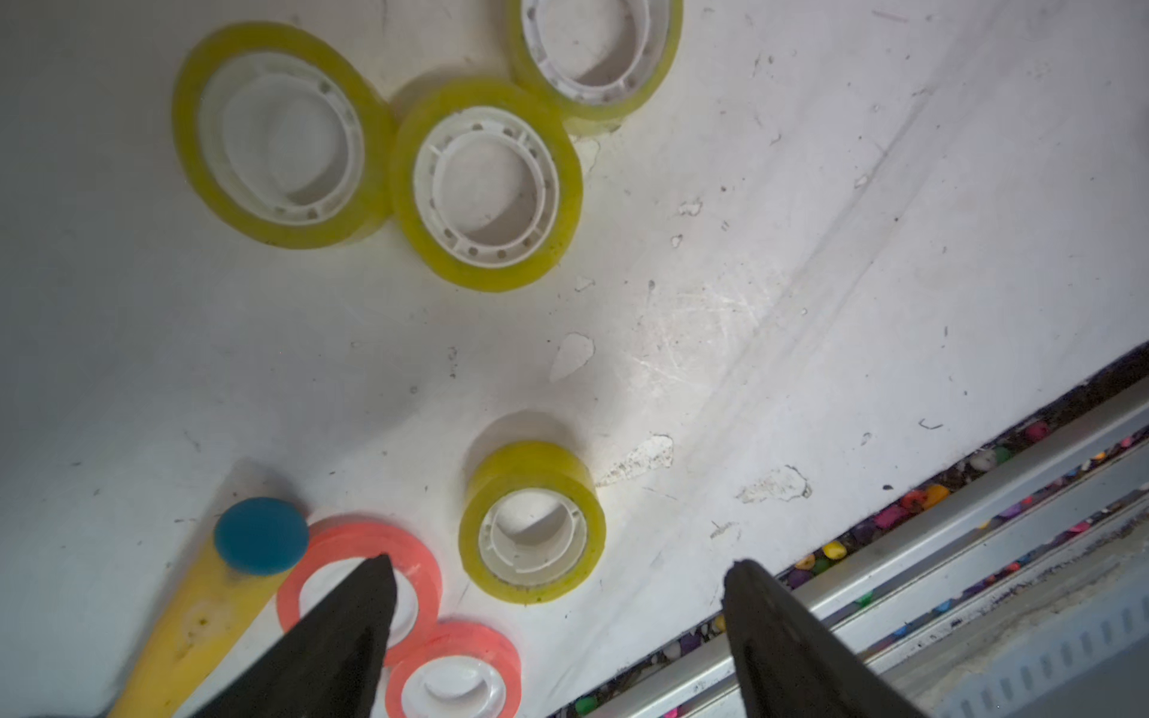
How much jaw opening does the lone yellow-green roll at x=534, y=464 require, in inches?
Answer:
approx. 2 in
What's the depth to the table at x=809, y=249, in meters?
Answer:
approx. 0.13 m
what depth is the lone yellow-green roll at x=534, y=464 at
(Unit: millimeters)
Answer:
approx. 128 mm
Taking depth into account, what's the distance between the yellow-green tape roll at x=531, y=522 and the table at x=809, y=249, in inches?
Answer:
approx. 5 in
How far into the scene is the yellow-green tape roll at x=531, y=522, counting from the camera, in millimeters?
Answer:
approx. 150 mm
